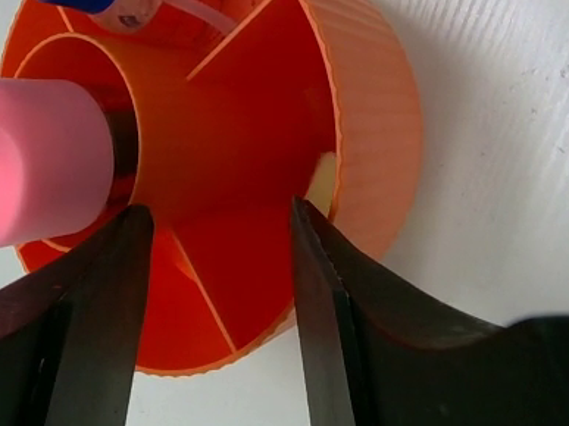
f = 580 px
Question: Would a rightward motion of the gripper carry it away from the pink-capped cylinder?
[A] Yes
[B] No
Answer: A

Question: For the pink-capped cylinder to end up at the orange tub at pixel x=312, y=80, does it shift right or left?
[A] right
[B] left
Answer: A

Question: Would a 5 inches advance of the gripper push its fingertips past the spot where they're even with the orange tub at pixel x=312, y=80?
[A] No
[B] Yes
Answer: B

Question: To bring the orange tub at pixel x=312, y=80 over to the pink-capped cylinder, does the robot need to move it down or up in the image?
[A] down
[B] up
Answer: A

